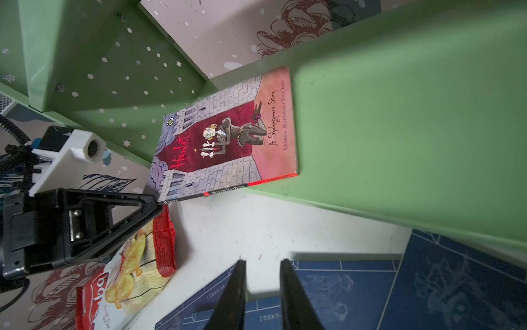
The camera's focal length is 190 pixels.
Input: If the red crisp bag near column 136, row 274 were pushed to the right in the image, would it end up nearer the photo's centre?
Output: yes
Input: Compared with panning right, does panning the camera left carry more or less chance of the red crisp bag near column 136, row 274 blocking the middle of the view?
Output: more
